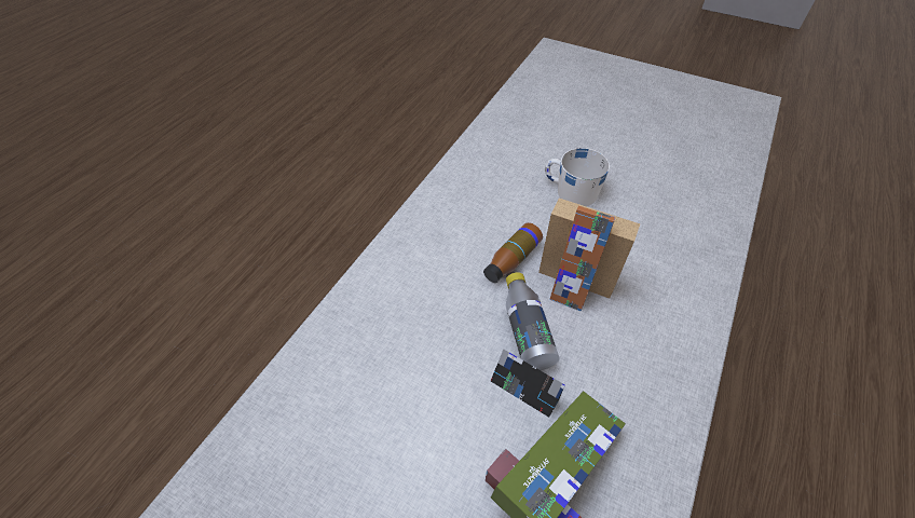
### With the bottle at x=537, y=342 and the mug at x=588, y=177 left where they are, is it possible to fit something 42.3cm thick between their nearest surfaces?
no

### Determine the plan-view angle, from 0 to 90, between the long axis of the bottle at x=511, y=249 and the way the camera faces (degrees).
40

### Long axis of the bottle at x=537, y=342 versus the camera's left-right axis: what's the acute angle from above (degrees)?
80

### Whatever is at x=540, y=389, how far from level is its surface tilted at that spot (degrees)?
60

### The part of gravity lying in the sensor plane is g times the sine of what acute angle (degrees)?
38

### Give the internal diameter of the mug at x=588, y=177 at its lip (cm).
8.4

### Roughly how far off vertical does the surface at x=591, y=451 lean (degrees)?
70

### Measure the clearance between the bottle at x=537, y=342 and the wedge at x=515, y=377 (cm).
0.5

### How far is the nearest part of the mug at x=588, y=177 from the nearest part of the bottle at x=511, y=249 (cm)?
11.4

